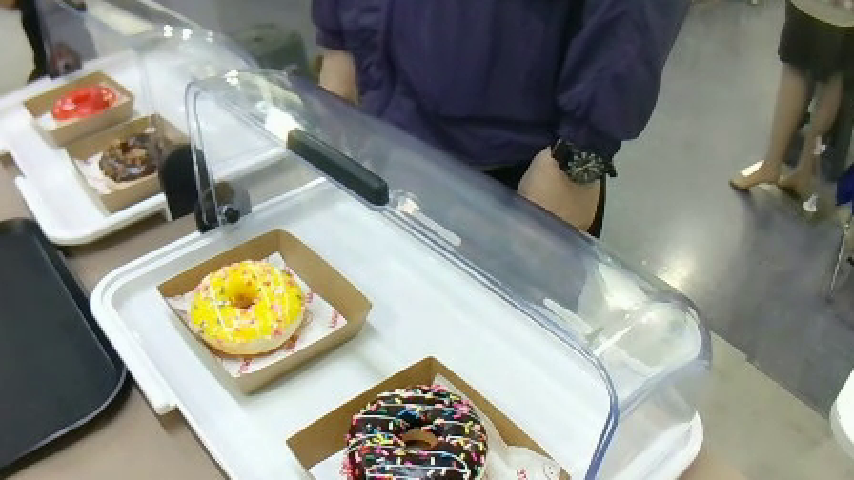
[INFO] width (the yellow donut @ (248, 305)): 0.094 m.
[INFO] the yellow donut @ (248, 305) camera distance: 0.560 m.
